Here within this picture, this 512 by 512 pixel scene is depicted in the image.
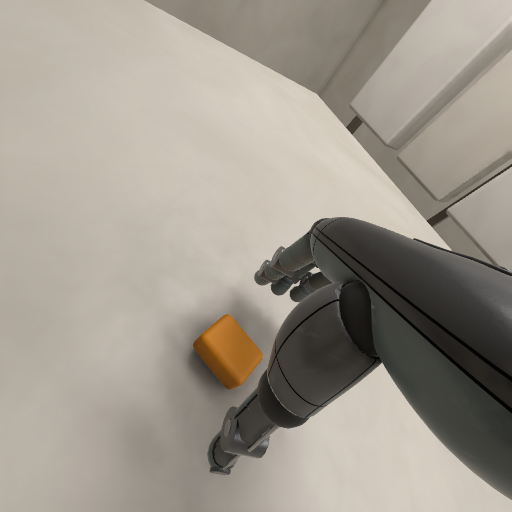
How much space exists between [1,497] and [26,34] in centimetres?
48.9

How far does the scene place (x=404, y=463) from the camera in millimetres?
251

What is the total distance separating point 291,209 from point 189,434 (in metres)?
0.339

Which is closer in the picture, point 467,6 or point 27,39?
point 27,39

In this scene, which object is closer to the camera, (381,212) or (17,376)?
(17,376)

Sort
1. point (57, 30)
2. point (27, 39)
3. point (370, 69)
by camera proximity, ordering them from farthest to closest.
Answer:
point (370, 69)
point (57, 30)
point (27, 39)

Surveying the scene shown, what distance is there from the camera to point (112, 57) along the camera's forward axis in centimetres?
39.9

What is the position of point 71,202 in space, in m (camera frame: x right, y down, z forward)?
(-0.168, -0.049, 0.224)

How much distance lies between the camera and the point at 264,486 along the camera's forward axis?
0.179 meters

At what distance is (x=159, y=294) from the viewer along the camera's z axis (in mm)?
219

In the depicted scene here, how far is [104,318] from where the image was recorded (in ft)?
0.611

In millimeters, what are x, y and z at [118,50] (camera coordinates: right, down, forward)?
(-235, -352, 421)

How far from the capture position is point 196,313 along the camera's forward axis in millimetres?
226

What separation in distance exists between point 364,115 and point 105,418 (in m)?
1.578

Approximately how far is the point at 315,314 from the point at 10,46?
466 millimetres

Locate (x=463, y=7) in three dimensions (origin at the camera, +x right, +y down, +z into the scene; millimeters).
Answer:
(824, -987, 976)

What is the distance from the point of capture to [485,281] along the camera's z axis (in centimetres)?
6.0

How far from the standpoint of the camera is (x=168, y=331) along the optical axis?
0.205 m

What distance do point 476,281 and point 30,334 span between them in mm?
228

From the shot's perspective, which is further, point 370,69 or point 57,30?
point 370,69

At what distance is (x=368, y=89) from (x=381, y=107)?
13.1 cm

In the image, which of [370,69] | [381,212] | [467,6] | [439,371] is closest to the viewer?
[439,371]

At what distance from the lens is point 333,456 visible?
0.217 metres
